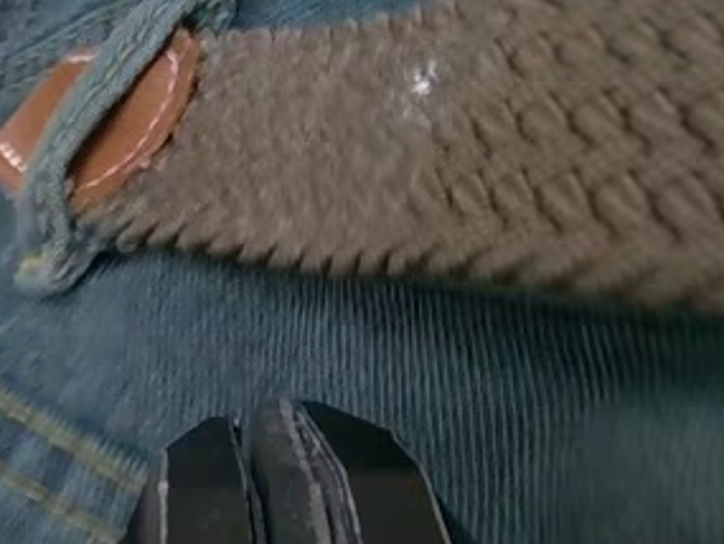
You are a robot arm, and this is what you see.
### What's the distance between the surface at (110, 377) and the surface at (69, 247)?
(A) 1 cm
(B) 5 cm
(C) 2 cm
(C) 2 cm

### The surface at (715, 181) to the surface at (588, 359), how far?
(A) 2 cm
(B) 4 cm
(A) 2 cm

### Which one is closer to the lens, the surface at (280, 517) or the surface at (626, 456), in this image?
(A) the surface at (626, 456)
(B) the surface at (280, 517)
(B) the surface at (280, 517)

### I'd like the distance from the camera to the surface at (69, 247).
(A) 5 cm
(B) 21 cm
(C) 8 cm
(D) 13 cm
(D) 13 cm

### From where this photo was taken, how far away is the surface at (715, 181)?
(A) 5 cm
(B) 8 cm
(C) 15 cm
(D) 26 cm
(B) 8 cm

